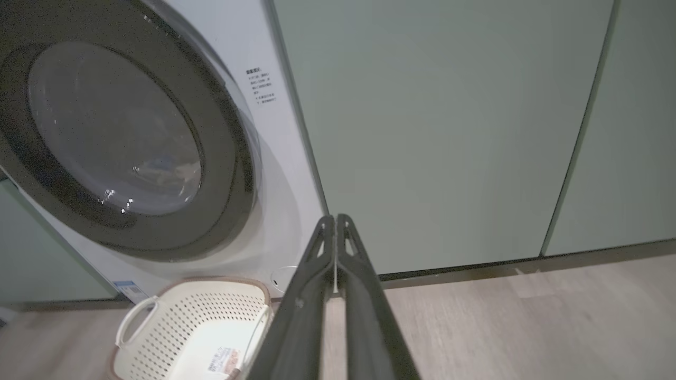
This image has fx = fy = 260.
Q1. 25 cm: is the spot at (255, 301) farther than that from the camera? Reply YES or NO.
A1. YES.

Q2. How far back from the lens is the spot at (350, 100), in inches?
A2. 14.6 in.

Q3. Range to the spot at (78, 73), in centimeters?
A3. 38.3 cm.

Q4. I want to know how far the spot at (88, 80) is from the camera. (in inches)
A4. 15.3 in.

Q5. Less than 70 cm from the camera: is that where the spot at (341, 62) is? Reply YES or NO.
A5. YES.

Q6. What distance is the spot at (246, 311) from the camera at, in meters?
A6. 0.607 m.

